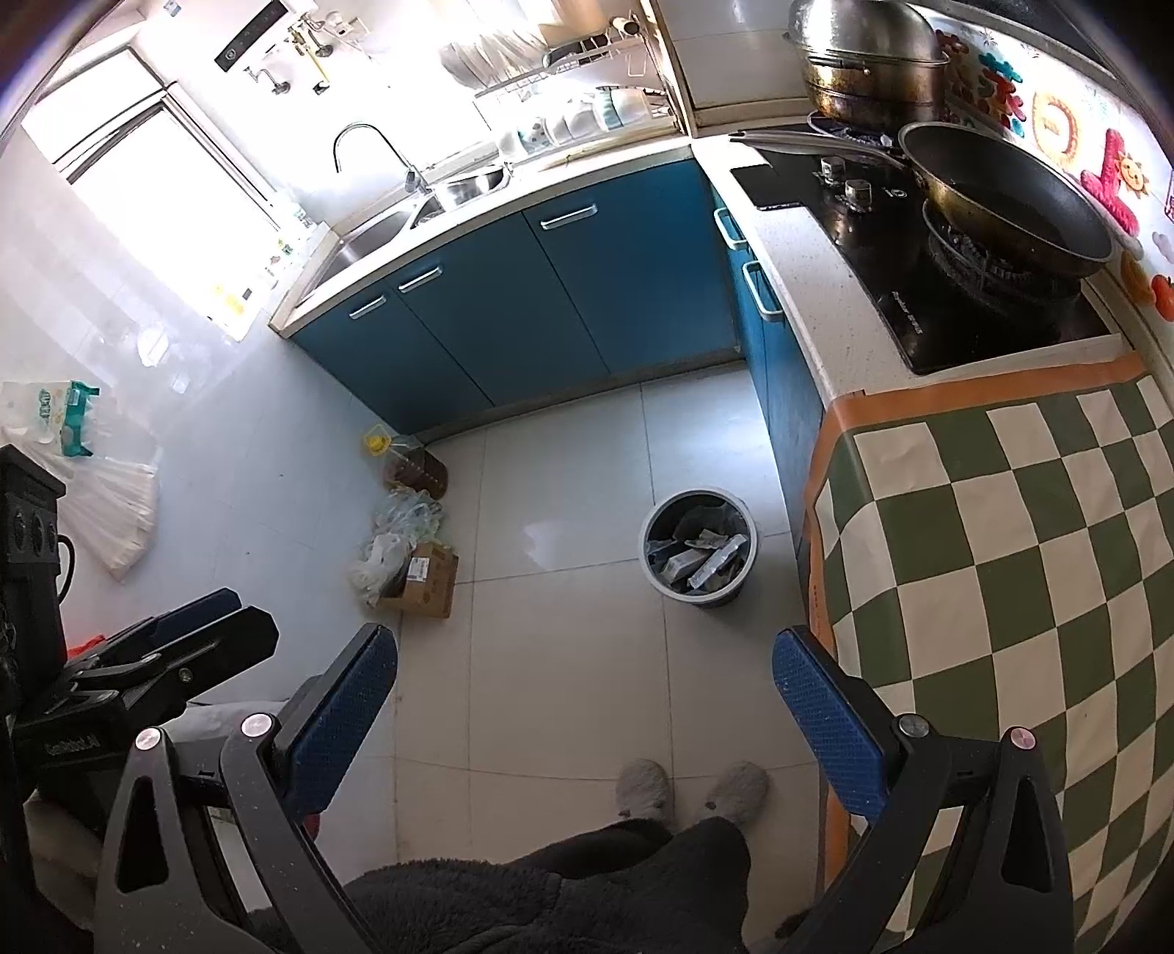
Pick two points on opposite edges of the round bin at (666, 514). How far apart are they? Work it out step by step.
Physical size ≈ 25.0 cm
Opposite edges: (641, 530), (754, 559)
Apparent size = sqrt((754 - 641)^2 + (559 - 530)^2) = 117 px
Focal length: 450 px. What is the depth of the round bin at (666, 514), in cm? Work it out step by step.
Distance = focal length * physical size / apparent size = 450 * 25.0 / 117 = 96.2 cm
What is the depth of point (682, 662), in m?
1.057
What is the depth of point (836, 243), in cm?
45.6
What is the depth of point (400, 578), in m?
1.280
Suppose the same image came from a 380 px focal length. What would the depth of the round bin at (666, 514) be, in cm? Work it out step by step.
Distance = focal length * physical size / apparent size = 380 * 25.0 / 117 = 81.2 cm
